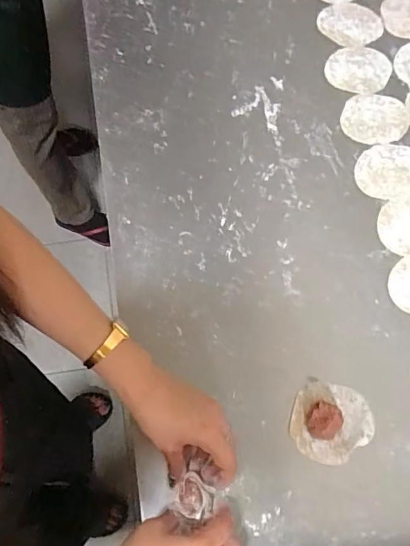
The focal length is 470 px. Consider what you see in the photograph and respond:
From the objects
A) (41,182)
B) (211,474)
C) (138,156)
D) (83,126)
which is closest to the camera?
(211,474)

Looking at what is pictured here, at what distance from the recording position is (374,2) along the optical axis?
27.67 inches

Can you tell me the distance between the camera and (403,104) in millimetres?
651

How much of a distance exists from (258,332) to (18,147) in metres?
0.866

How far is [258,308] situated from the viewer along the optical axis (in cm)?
53.8

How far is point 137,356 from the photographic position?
42.8 centimetres

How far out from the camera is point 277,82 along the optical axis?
25.58 inches

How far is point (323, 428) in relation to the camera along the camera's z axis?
486 millimetres

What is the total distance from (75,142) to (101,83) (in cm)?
91.3

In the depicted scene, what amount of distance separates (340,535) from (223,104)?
20.54 inches

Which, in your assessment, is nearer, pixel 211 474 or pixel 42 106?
pixel 211 474

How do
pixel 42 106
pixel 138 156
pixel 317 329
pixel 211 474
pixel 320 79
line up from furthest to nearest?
pixel 42 106, pixel 320 79, pixel 138 156, pixel 317 329, pixel 211 474

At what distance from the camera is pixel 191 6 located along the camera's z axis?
2.276 feet

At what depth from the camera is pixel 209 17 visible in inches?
26.87

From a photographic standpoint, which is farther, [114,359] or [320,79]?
[320,79]

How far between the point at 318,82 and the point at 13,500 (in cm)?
100.1

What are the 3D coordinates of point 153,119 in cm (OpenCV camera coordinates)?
(-7.0, -20.4, 61.9)

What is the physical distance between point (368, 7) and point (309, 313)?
0.462 meters

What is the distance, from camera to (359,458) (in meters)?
0.495

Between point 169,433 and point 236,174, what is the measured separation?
0.331 m

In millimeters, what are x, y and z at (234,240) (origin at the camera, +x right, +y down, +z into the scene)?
(33, -39, 566)

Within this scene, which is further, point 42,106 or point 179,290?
point 42,106

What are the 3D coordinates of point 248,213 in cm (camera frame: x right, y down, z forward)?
(5.1, -7.2, 58.1)
